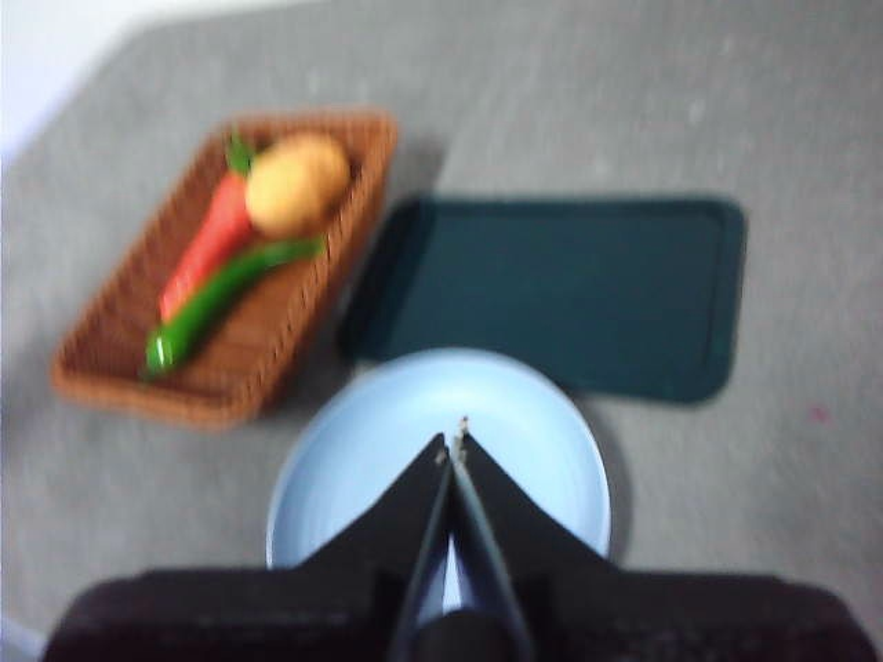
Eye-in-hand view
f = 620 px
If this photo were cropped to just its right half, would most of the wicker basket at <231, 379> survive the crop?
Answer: no
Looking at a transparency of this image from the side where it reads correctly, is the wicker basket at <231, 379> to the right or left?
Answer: left
